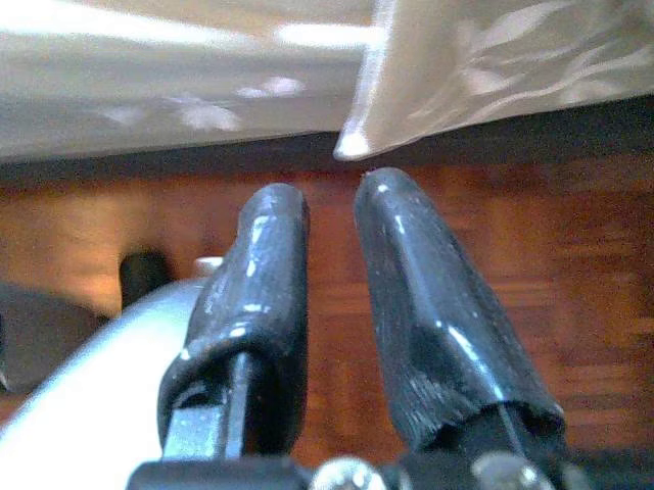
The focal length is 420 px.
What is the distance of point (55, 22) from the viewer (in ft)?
0.74

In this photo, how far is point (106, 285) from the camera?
66.6 cm

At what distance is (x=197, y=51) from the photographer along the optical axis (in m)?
0.24

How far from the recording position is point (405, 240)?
0.219ft

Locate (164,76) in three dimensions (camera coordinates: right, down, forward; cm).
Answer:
(-10.6, -10.5, 26.4)

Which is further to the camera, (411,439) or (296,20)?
(296,20)

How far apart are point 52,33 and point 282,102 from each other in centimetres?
14.4

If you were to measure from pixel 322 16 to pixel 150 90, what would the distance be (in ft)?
0.44

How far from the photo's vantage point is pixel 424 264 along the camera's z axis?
0.06 meters

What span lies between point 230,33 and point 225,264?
0.690 feet

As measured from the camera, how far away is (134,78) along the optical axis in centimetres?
26.6

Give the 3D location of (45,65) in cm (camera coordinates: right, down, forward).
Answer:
(-17.3, -10.5, 24.9)

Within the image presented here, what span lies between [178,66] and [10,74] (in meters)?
0.10

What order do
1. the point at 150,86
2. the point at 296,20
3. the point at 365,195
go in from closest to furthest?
the point at 365,195 → the point at 296,20 → the point at 150,86

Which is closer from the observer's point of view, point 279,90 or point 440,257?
point 440,257

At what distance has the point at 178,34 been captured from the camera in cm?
23.2

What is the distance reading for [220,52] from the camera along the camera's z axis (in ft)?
0.80

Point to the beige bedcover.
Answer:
[430,82]
